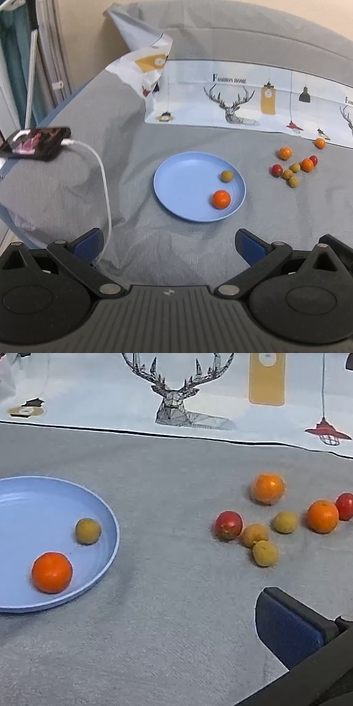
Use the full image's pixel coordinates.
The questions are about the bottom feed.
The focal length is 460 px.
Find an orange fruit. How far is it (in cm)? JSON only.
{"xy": [52, 572], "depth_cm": 40.4}
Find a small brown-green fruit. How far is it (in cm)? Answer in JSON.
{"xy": [89, 529], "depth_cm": 45.8}
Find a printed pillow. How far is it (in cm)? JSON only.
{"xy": [266, 365], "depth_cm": 70.5}
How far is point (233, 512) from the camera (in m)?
0.513
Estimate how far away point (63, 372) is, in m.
0.788
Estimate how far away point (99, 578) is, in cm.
40.8
